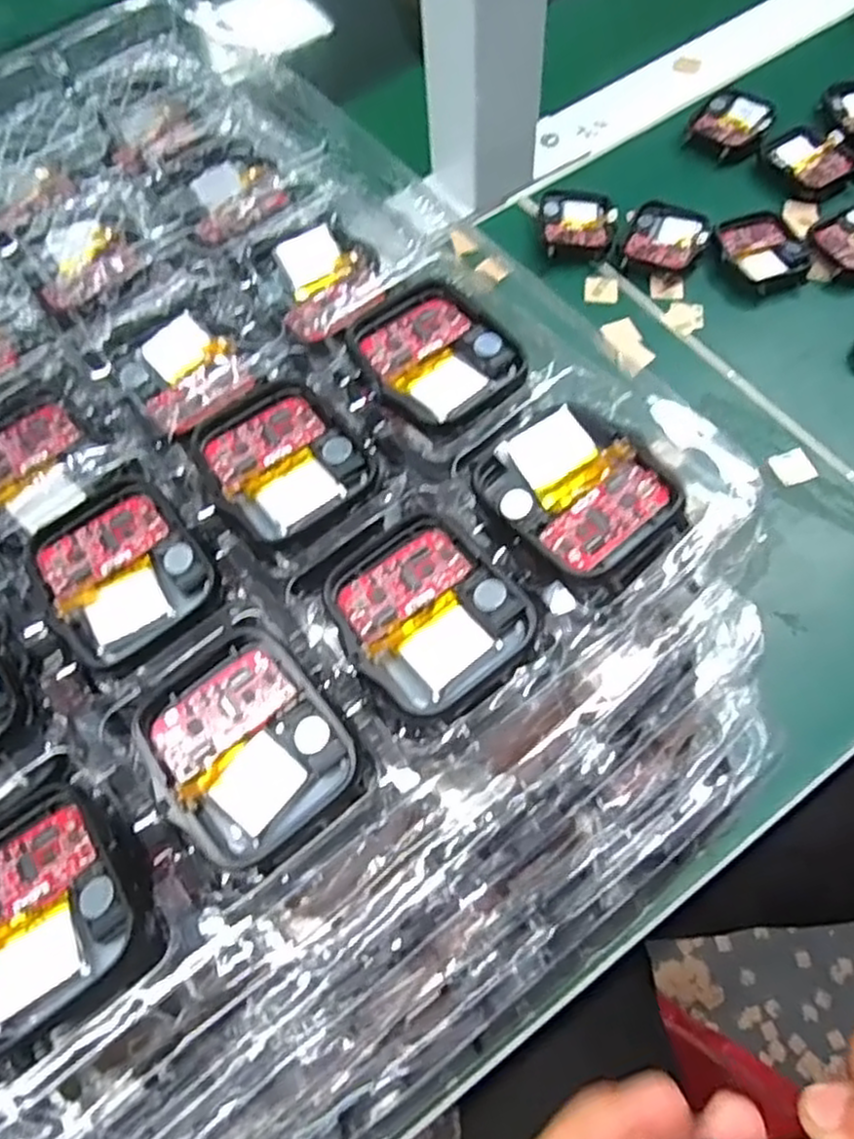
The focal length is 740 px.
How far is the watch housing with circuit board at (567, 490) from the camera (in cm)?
17.4
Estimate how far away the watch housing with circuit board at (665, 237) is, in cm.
37.2
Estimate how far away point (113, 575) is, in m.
0.18
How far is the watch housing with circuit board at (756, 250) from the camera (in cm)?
36.6
